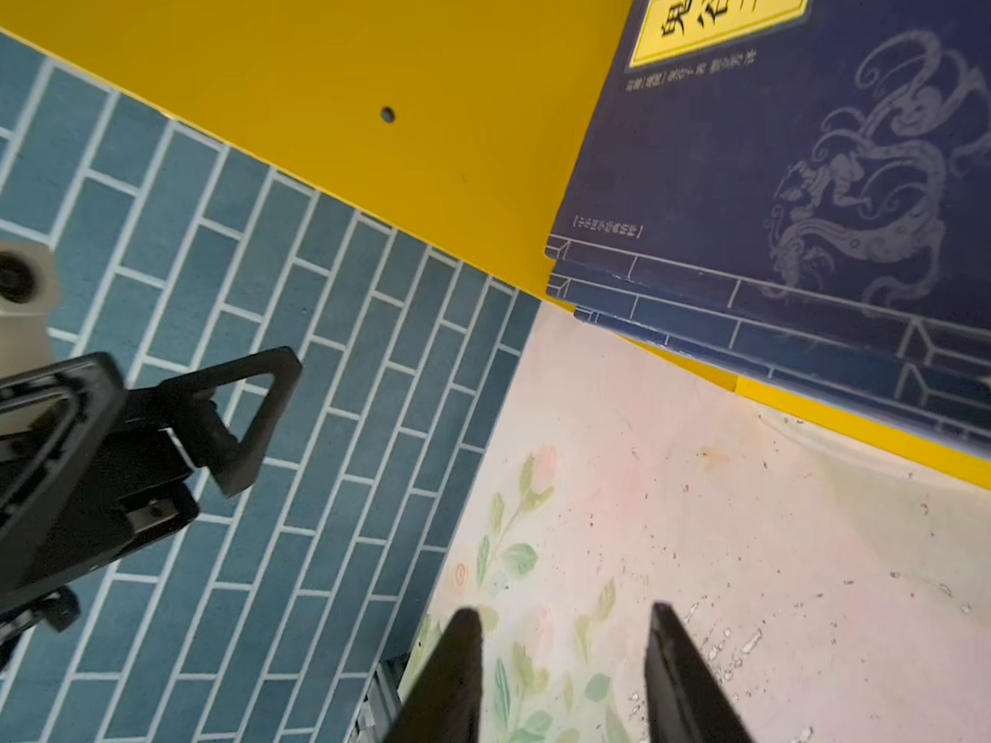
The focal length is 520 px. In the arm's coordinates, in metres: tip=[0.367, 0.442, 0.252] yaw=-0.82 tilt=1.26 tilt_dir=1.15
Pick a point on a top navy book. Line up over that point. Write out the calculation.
Top navy book: at (842, 115)
Where the gripper would land: (982, 680)
Offset right in the image ≈ 0.065 m (measured parallel to the ground, though from here the point appears left of the landing spot)
Offset up in the image ≈ 0.118 m
Image right, in the arm's axes = (cos(yaw), sin(yaw)) = (cos(-0.82), sin(-0.82)) = (0.682, -0.731)
Image up, in the arm's axes = (-sin(yaw), cos(yaw)) = (0.731, 0.682)
Move = offset right × image right + offset up × image up = 0.065 × (0.682, -0.731) + 0.118 × (0.731, 0.682) = (0.131, 0.033) m
New position = tip + move = (0.367, 0.442) + (0.131, 0.033) = (0.498, 0.475) m
Length of the move = √(0.131² + 0.033²) = 0.135 m
Already lined up (within 0.02 m)? 0.135 ≥ 0.02, so no
